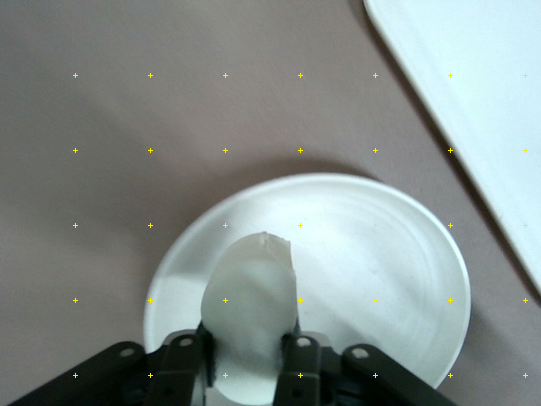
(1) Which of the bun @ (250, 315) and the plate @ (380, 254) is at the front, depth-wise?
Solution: bun
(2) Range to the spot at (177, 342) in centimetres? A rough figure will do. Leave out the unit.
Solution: 12
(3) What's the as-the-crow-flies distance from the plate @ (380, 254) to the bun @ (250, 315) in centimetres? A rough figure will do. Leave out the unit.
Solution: 11
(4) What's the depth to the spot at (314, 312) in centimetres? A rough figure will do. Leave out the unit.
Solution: 21
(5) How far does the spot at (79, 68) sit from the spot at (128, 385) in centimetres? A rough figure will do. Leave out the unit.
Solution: 15
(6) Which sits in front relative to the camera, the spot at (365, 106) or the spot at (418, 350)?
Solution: spot at (365, 106)
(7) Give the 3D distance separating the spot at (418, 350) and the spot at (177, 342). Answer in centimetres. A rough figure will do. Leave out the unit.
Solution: 17
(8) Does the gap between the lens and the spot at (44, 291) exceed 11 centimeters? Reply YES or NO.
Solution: YES.
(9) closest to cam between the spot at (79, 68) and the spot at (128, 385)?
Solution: spot at (128, 385)
